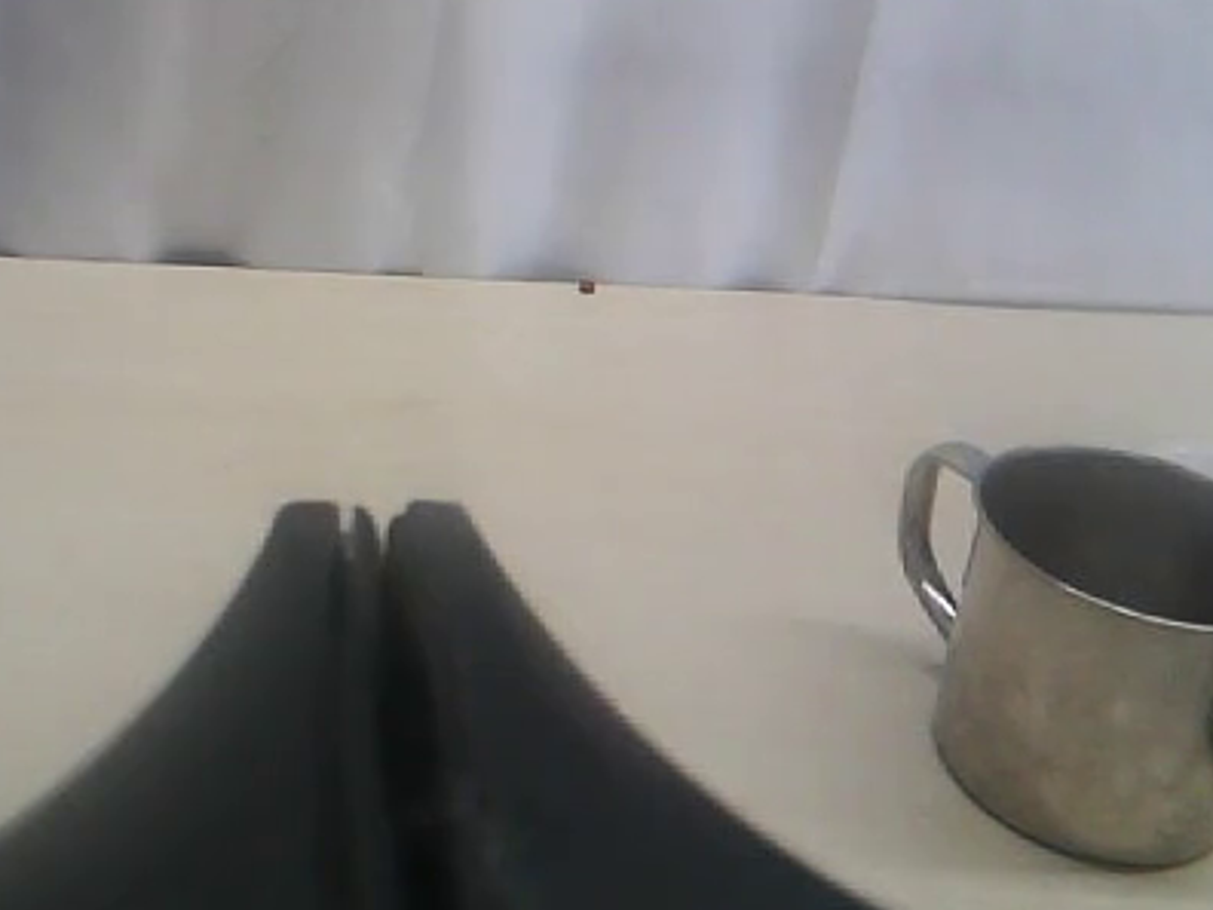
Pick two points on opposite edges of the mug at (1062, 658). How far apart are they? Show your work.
Actual size: about 10.4 cm
Opposite edges: (999, 815), (1145, 458)
Size in pixels = sqrt((1145 - 999)^2 + (815 - 458)^2) = 386 px
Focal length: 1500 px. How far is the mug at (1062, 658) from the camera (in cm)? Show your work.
Depth = focal length * actual size / size in pixels = 1500 * 10.4 / 386 = 40.4 cm
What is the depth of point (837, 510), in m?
0.54
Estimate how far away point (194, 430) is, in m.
0.57
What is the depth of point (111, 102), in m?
0.68
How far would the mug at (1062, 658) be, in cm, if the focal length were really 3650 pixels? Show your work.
Depth = focal length * actual size / size in pixels = 3650 * 10.4 / 386 = 98.3 cm
